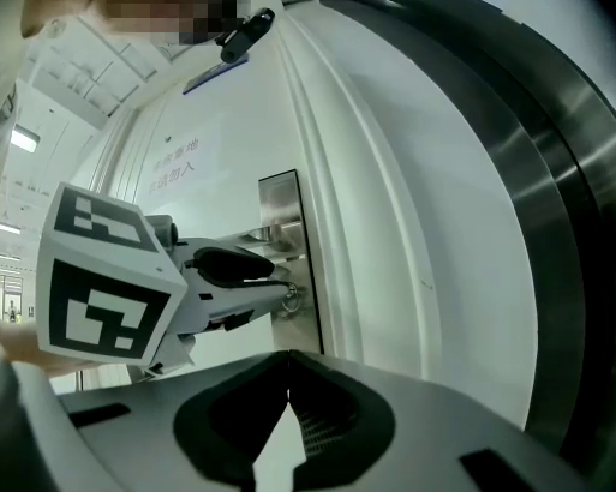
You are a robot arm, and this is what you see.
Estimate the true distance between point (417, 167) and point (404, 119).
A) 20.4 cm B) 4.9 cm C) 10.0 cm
C) 10.0 cm
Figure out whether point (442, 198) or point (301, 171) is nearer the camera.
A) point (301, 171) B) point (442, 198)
B) point (442, 198)
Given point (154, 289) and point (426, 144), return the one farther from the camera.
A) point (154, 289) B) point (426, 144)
B) point (426, 144)
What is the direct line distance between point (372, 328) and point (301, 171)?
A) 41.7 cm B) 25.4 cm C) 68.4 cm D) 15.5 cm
B) 25.4 cm
